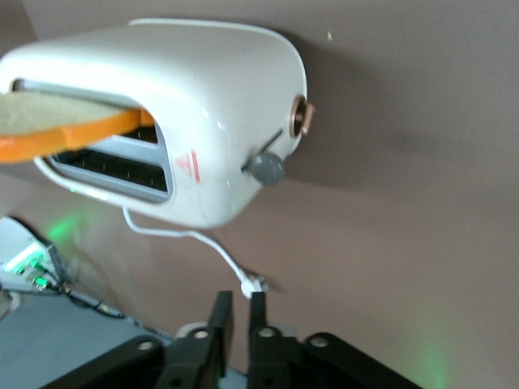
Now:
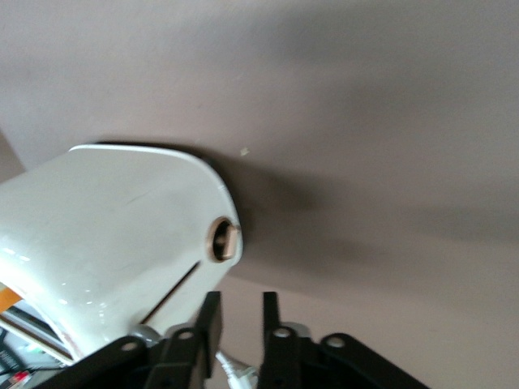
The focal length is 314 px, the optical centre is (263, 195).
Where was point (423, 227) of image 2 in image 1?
[481, 115]
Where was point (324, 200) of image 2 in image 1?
[396, 89]
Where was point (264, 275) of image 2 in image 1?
[309, 171]
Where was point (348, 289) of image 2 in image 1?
[391, 181]
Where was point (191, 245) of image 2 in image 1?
[284, 108]
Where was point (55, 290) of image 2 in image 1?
[201, 101]
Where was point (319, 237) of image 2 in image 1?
[379, 128]
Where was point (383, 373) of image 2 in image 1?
on the gripper
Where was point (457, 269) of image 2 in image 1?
[498, 156]
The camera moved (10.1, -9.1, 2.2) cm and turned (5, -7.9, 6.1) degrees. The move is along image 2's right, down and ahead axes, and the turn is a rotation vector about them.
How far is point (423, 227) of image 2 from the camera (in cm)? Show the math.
Same point in image 1: (481, 115)
Lens distortion: small
Corrected for the turn = (481, 115) rotated by (-5, 7.9, -6.1) degrees = (536, 109)
Shift in y = 109 - 227 = -118 px
Pixels from centre = 109 - 195 = -86 px
Depth = (focal length * move down - pixels from centre * move ahead) / shift = (314 * (-9.1) - (-86) * 2.2) / (-118) = (-2857.4 - (-189.2)) / (-118) = -2668.2 / (-118) = 22.6 cm
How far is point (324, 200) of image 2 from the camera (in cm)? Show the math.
Same point in image 1: (396, 89)
Lens distortion: small
Corrected for the turn = (396, 89) rotated by (-5, 7.9, -6.1) degrees = (434, 96)
Shift in x = 434 - 324 = 110 px
Pixels from centre = 434 - 263 = 171 px
Depth = (focal length * move right - pixels from centre * move ahead) / shift = (314 * 10.1 - 171 * 2.2) / 110 = (3171.4 - 376.2) / 110 = 2795.2 / 110 = 25.4 cm
